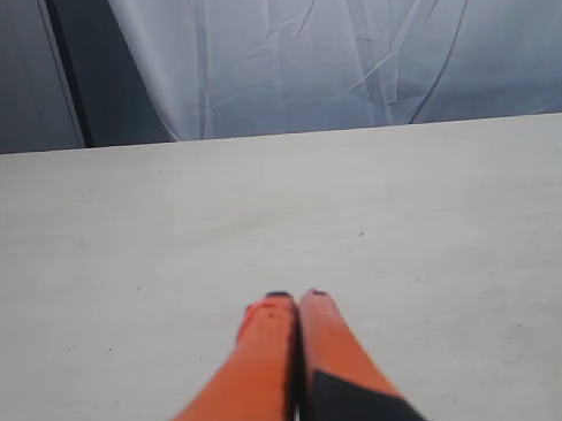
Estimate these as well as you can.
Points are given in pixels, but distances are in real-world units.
(1) How far does the spot at x=499, y=105 sit from the spot at x=99, y=244? Answer in a sentence.
Solution: A straight line from the spot at x=99, y=244 to the spot at x=499, y=105 would be 563 mm long.
(2) How far does the spot at x=172, y=35 sit from the spot at x=478, y=48? Answer in a sentence.
Solution: A straight line from the spot at x=478, y=48 to the spot at x=172, y=35 would be 402 mm long.
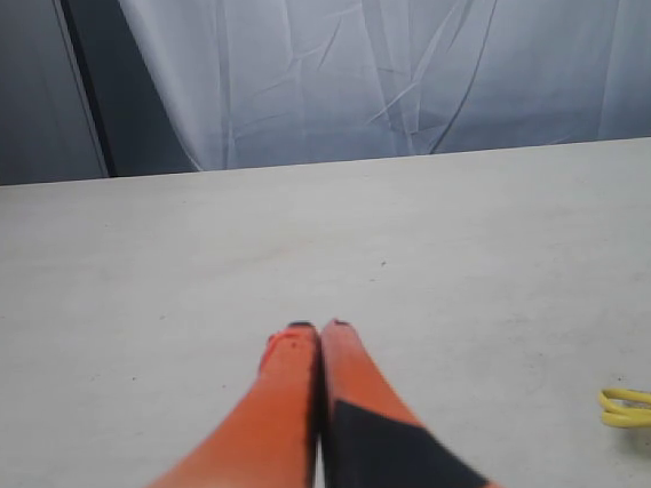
(3) How far does the spot at x=458, y=201 sit from the spot at x=10, y=484? Answer in a sentence.
Solution: A straight line from the spot at x=10, y=484 to the spot at x=458, y=201 would be 448 mm long.
(4) How far does the spot at x=193, y=430 sit from the spot at x=221, y=229? Answer in a sentence.
Solution: A straight line from the spot at x=221, y=229 to the spot at x=193, y=430 would be 252 mm long.
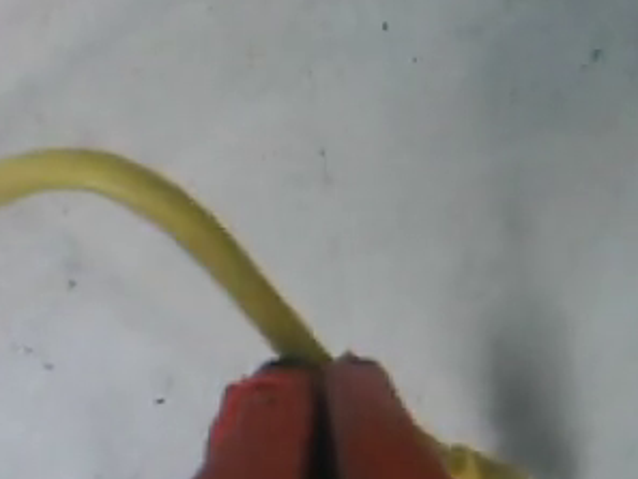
(5) How far does the spot at x=97, y=104 sit from the spot at x=321, y=205? Answer in a sentence.
Solution: A straight line from the spot at x=321, y=205 to the spot at x=97, y=104 would be 42 mm long.
(6) How far does the spot at x=628, y=108 sit from the spot at x=248, y=359? Answer in a sentence.
Solution: A straight line from the spot at x=248, y=359 to the spot at x=628, y=108 would be 80 mm long.
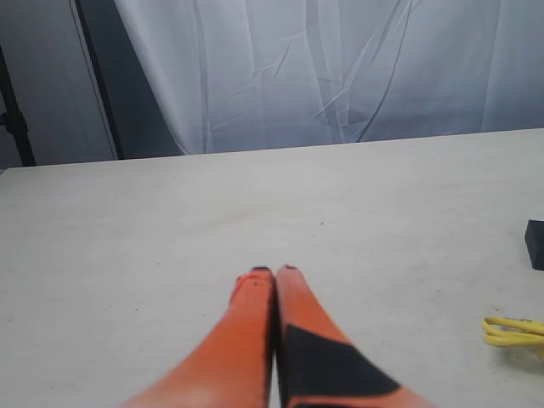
(7) How far does the spot at x=14, y=246 sit from the spot at x=366, y=297? Answer in a sentence.
Solution: A straight line from the spot at x=366, y=297 to the spot at x=14, y=246 would be 414 mm long.
(8) How far does the spot at x=277, y=314 sit from the spot at x=106, y=341? Answer in a sentence.
Solution: A straight line from the spot at x=106, y=341 to the spot at x=277, y=314 would be 317 mm long.
